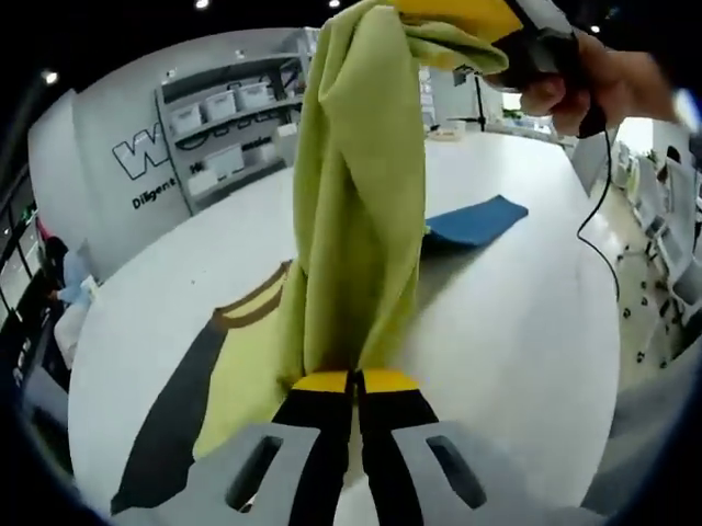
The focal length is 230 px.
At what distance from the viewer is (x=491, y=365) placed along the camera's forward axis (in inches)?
6.33

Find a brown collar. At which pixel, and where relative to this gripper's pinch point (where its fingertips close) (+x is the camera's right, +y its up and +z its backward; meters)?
[255, 307], offset (-0.123, -0.005, -0.143)

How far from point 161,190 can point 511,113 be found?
4817mm

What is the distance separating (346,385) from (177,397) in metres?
0.224

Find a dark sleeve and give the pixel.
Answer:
[176, 404]

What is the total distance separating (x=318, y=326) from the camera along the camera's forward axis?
0.110 meters

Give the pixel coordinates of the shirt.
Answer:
(362, 198)

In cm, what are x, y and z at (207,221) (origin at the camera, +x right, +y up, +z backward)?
(-48.4, 13.3, -64.5)

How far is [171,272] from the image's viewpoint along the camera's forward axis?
0.414 m

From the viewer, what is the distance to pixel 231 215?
0.622 meters

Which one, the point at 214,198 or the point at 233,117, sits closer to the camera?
the point at 233,117

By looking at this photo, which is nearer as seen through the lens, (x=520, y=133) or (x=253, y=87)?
(x=253, y=87)

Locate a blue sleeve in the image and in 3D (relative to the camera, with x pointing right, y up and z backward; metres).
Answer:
[477, 219], at (0.206, 0.072, -0.350)

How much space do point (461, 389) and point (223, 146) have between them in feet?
9.208

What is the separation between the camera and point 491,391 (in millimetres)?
142

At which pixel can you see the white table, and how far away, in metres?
(516, 329), 0.181 metres

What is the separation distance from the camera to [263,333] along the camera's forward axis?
0.232 metres

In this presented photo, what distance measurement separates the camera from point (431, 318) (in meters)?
0.218

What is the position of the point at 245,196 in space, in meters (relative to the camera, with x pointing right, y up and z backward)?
(-0.414, 0.246, -0.779)

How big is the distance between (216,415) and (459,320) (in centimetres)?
25.1

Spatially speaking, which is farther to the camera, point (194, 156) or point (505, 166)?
point (194, 156)

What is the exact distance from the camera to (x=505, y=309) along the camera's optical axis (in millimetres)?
203
